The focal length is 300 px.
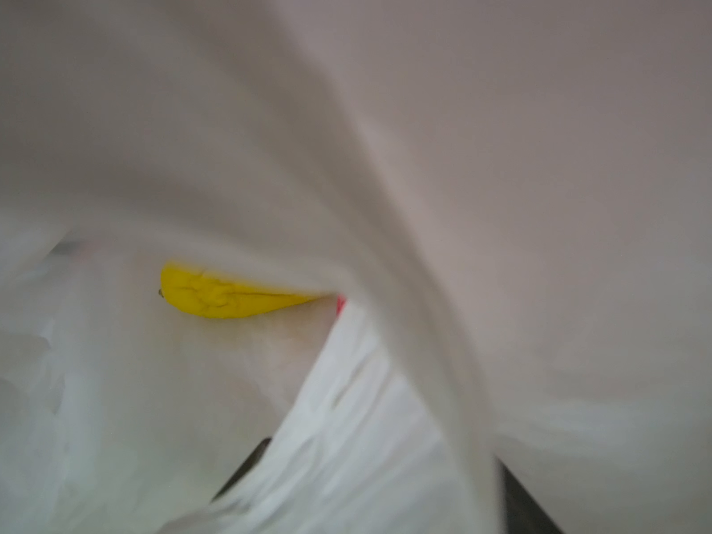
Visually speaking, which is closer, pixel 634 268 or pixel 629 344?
pixel 629 344

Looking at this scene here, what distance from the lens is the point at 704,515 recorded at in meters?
0.116

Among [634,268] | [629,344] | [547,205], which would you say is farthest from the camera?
[547,205]

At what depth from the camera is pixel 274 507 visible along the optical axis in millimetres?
87

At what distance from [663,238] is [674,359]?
0.075m

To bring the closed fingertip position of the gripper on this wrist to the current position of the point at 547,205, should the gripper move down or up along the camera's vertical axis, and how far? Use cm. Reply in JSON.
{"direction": "up", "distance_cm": 9.6}

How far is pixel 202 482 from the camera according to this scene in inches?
6.33

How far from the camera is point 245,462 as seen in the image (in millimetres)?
79

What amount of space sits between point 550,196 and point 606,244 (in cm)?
4.8

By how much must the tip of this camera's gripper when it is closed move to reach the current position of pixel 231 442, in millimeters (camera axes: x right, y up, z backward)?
(-74, -38, -78)

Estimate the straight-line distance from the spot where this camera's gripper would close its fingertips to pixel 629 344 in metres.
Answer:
0.165

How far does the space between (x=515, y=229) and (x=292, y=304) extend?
16.4cm

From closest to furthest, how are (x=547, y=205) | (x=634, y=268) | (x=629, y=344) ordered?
(x=629, y=344) < (x=634, y=268) < (x=547, y=205)

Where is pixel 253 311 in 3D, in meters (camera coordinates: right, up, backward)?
(-0.065, -0.027, -0.193)

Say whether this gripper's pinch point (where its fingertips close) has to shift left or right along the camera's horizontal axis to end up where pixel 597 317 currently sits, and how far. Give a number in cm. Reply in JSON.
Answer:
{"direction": "right", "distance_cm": 14.0}

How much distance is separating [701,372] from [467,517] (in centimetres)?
16.2

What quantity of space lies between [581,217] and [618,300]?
5.9 cm

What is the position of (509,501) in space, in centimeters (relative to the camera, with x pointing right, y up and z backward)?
(3.4, -4.9, -6.2)

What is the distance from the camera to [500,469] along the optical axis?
0.072 meters

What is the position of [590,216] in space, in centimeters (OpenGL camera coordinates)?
(16.3, 3.3, -20.1)

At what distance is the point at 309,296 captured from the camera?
0.203 metres

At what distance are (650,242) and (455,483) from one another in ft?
0.647

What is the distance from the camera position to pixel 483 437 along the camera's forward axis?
0.147 m

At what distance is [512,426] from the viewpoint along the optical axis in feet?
0.490

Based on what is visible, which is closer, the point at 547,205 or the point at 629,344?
the point at 629,344

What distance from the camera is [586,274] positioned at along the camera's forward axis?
0.184 meters

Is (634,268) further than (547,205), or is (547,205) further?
(547,205)
